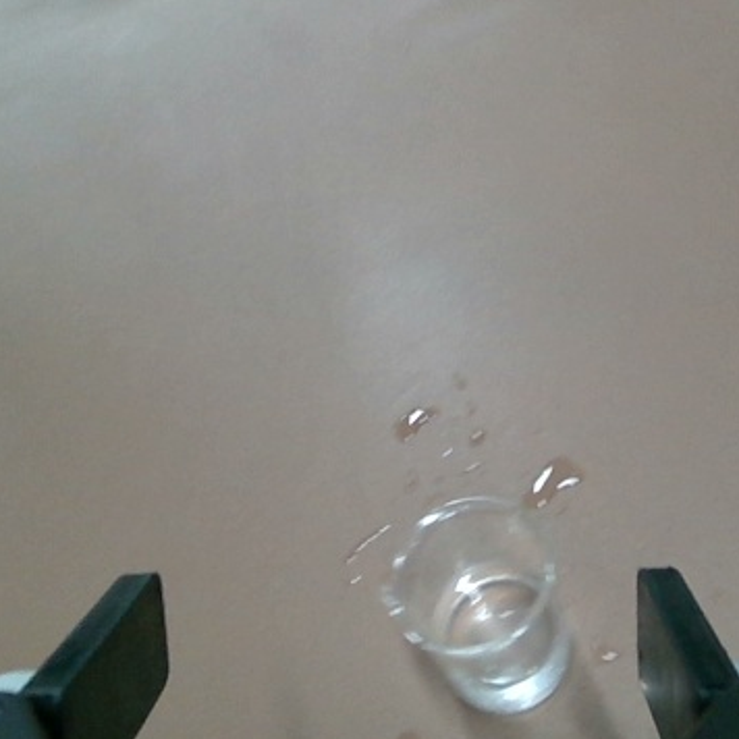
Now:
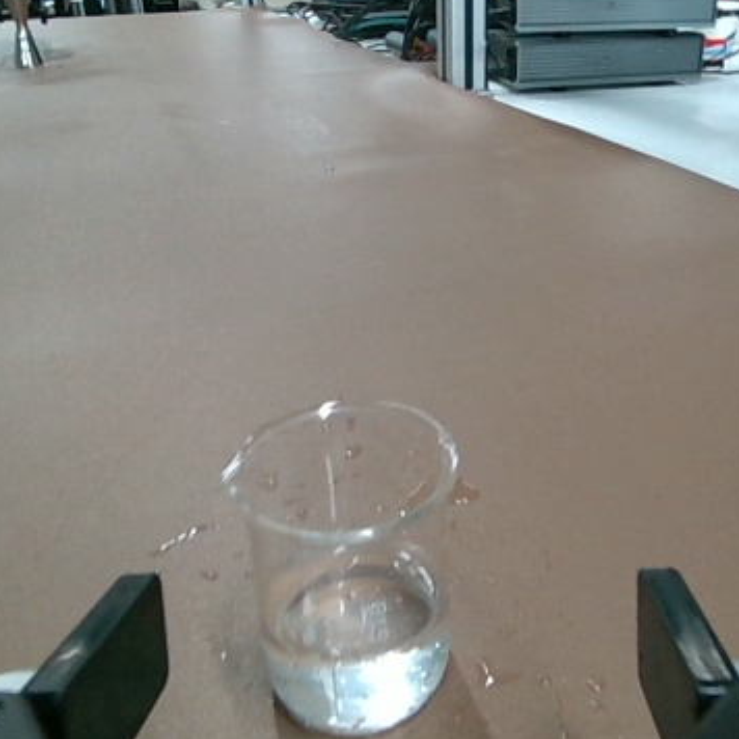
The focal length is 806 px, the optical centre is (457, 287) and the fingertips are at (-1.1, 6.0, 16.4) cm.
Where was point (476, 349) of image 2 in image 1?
[571, 294]
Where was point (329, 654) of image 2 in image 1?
[477, 652]
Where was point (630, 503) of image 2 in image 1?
[712, 469]
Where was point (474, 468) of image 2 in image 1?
[579, 440]
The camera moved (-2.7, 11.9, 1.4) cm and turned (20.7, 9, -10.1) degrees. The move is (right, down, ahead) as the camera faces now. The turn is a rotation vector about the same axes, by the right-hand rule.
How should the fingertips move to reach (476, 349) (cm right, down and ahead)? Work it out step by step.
Same point in image 1: (571, 294)
Lens distortion: small
Without the rotation = (571, 294) rotated by (-20.7, -9, 10.1) degrees = (416, 607)
Shift in y = 607 - 349 = 258 px
Pixels from centre = 607 - 287 = 320 px
Depth = (focal length × move down - pixels from centre × move ahead) / shift = (806 × 11.9 - 320 × 1.4) / 258 = (9591.4 - 448) / 258 = 9143.4 / 258 = 35.4 cm
Right of the camera = (x - centre x) × depth / focal length = (476 - 457) × 35.4 / 806 = 0.8 cm
Down from the camera = (y - centre y) × depth / focal length = (349 - 287) × 35.4 / 806 = 2.7 cm
From the fingertips = (right, down, depth) - fingertips = (0.8, 2.7, 35.4) - (-1.1, 6.0, 16.4) = (1.9, -3.3, 19.0) cm
Between the fingers? no
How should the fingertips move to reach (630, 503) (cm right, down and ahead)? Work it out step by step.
Same point in image 1: (712, 469)
Lens distortion: small
Without the rotation = (712, 469) rotated by (-20.7, -9, 10.1) degrees = (541, 843)
Shift in y = 843 - 503 = 340 px
Pixels from centre = 843 - 287 = 556 px
Depth = (focal length × move down - pixels from centre × move ahead) / shift = (806 × 11.9 - 556 × 1.4) / 340 = (9591.4 - 778.4) / 340 = 8813 / 340 = 25.9 cm
Right of the camera = (x - centre x) × depth / focal length = (630 - 457) × 25.9 / 806 = 5.6 cm
Down from the camera = (y - centre y) × depth / focal length = (503 - 287) × 25.9 / 806 = 6.9 cm
From the fingertips = (right, down, depth) - fingertips = (5.6, 6.9, 25.9) - (-1.1, 6.0, 16.4) = (6.7, 0.9, 9.5) cm
Between the fingers? no
